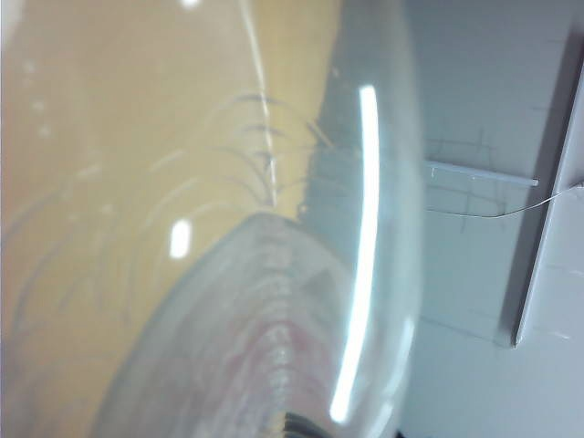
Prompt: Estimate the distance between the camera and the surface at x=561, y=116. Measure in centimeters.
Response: 81.1

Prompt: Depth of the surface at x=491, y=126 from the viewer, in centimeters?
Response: 86.8

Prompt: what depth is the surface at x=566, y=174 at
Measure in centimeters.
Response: 80.8

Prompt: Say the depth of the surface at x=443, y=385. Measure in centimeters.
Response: 94.3

